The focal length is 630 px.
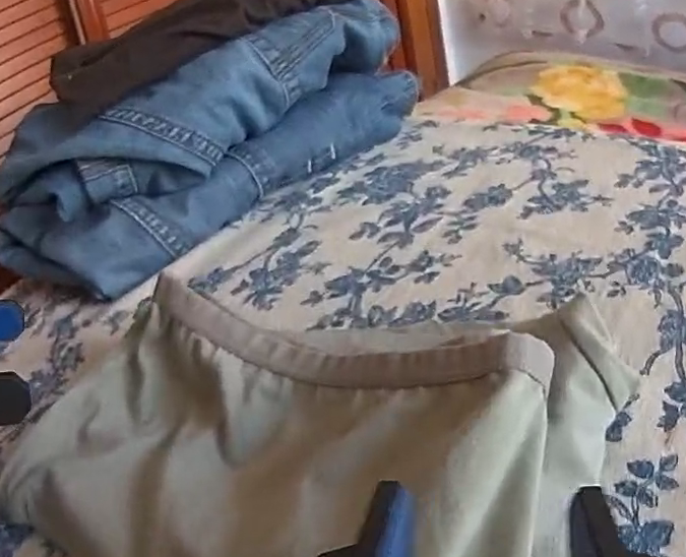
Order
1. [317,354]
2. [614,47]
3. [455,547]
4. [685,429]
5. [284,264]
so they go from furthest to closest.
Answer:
[614,47]
[284,264]
[317,354]
[685,429]
[455,547]

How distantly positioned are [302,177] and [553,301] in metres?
0.219

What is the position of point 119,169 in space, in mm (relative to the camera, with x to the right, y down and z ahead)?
(-135, -66, 356)

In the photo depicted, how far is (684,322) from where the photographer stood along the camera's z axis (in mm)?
230

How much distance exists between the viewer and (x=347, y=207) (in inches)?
15.22

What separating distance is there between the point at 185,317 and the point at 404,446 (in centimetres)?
12.3

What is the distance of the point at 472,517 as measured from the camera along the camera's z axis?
141mm

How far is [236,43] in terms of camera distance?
14.73 inches

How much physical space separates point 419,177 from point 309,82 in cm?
9.5

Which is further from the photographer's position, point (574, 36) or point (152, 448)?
point (574, 36)

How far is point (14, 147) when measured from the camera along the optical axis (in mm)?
379

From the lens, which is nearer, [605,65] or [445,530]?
[445,530]

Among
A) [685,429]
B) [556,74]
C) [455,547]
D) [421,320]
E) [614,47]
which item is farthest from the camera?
[614,47]

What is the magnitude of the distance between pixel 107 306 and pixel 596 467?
0.966 ft

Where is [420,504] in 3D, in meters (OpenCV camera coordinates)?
(0.018, 0.055, 0.145)

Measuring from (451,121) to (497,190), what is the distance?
135 millimetres

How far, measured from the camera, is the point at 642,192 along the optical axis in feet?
1.064

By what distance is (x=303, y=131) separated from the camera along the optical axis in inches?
16.13

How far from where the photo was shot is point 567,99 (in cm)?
116.6

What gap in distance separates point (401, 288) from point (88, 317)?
0.638 feet

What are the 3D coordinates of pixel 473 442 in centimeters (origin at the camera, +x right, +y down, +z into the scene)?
(3.2, 4.1, 15.3)

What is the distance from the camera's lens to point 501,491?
0.147 metres

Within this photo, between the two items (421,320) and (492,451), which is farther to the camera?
(421,320)
